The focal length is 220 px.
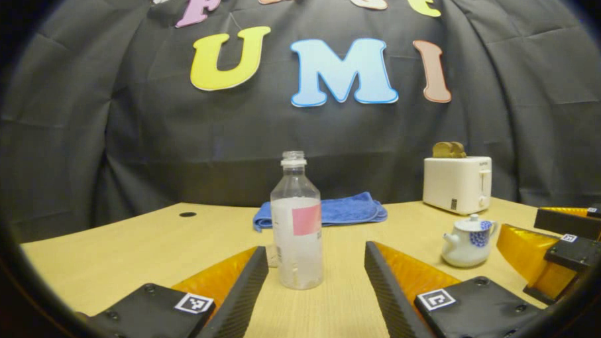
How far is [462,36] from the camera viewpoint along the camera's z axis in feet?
1.923

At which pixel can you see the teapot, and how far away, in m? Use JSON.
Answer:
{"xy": [469, 242], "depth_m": 0.211}

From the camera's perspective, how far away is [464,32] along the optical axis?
577mm

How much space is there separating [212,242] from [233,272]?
366 mm

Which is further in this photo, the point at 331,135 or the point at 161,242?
the point at 331,135

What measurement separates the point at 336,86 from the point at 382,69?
18.9 cm

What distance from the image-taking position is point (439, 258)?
0.880 ft

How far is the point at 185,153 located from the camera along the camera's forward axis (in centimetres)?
72.3

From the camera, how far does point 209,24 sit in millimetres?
697

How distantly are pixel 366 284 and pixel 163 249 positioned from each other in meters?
0.393

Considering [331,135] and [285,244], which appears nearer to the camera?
[285,244]

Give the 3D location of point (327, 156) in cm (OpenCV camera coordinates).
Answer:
(8.7, -4.4, 67.3)

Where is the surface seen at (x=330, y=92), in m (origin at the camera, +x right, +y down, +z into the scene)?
(0.100, -0.288, 0.656)

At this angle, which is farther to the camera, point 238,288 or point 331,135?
point 331,135

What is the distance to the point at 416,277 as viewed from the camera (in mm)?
93

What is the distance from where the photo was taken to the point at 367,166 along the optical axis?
67.0 cm

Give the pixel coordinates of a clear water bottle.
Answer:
[297, 225]

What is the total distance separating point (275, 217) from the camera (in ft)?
0.831

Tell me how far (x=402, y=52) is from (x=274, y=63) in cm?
49.8
